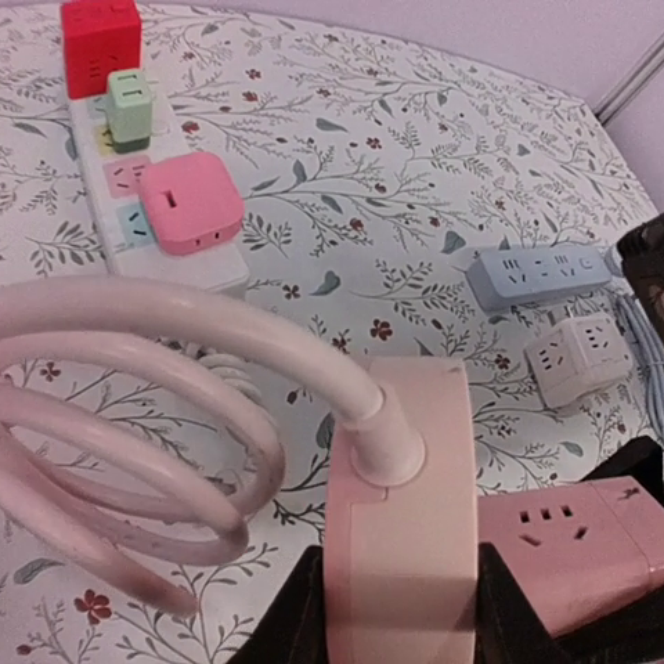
Does the width of the white adaptor seen at (585, 356) exceed 3.4 cm? Write 1 for yes and 0 for no. 1
